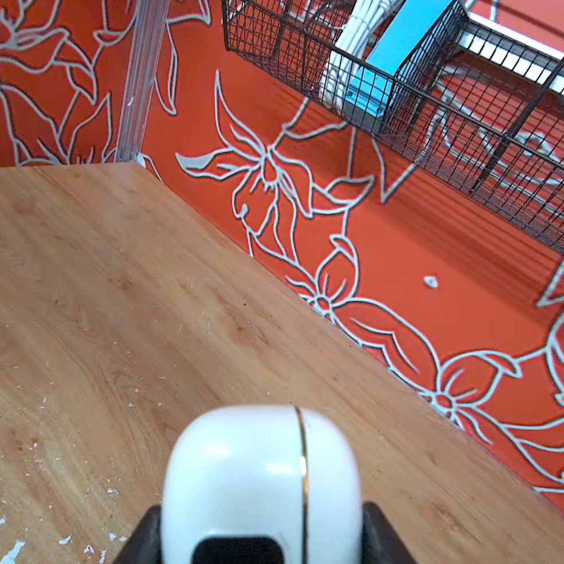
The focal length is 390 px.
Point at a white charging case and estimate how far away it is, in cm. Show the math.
Pixel: (261, 507)
Opposite edges: (160, 532), (361, 532)
Apparent size = 361 − 160 = 201 px
True size ≈ 4.3 cm
Distance from the camera = focal length × true size ÷ apparent size = 390 × 4.3 ÷ 201 = 8.3 cm
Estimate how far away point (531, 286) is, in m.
0.49
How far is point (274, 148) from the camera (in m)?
0.64
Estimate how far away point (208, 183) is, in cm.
73.1
